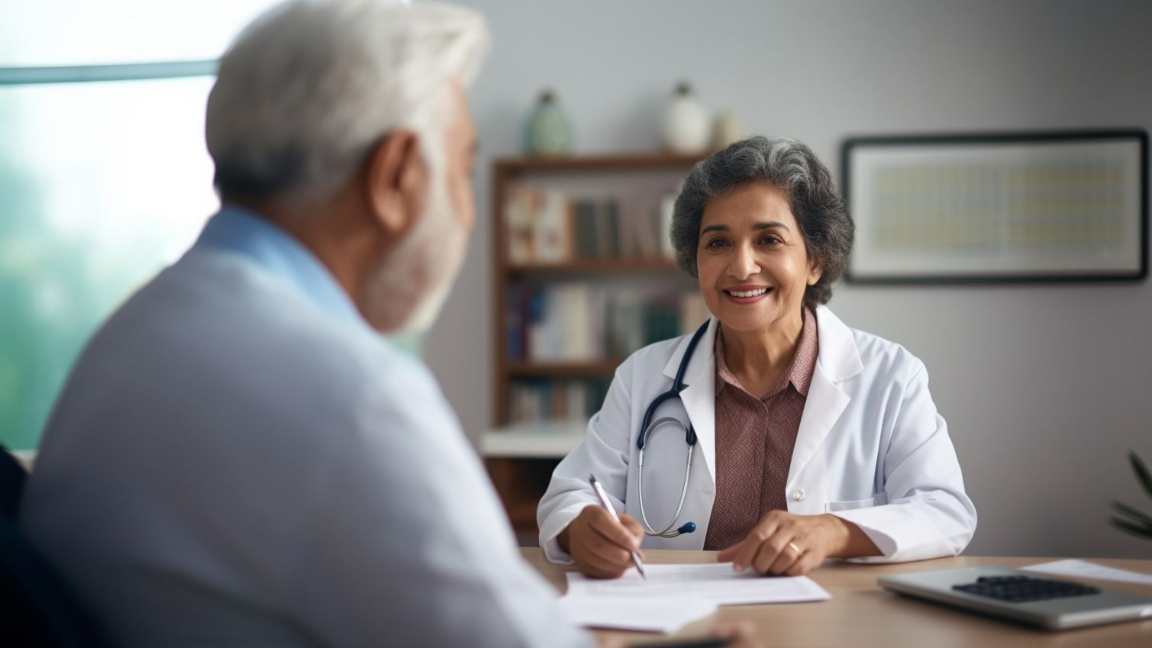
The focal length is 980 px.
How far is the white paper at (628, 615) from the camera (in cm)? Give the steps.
Endpoints: (561, 608), (717, 608)
True size: about 19.3 cm
Apparent size = 717 - 561 = 156 px
Distance from the camera = focal length * true size / apparent size = 980 * 19.3 / 156 = 121.2 cm
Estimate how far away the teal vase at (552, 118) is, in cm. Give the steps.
Endpoints: (549, 89), (549, 156)
True size: about 28.3 cm
Apparent size = 156 - 89 = 67 px
Distance from the camera = focal length * true size / apparent size = 980 * 28.3 / 67 = 413.9 cm
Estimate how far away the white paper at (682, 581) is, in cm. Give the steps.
Endpoints: (567, 587), (816, 582)
True size: about 34.2 cm
Apparent size = sqrt((816 - 567)^2 + (587 - 582)^2) = 249 px
Distance from the camera = focal length * true size / apparent size = 980 * 34.2 / 249 = 134.6 cm
